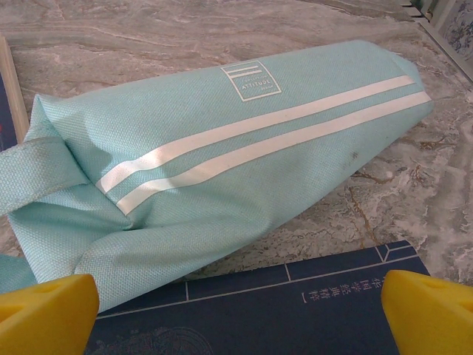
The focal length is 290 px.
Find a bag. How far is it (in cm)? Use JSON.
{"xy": [138, 181], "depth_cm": 12.6}
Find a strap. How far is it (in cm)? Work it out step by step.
Position in the image: (38, 168)
Edges: (24, 142), (43, 196)
Size in pixels = sqrt((43 - 24)^2 + (196 - 142)^2) = 57 px
Real size ≈ 2.2 cm
Distance from the camera = focal length * real size / size in pixels = 290 * 2.2 / 57 = 11.2 cm
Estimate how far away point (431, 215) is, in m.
0.17
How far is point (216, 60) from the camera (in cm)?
26.6
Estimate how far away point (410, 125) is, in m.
0.16
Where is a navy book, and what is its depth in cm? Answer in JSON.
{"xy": [314, 306], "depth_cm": 13.0}
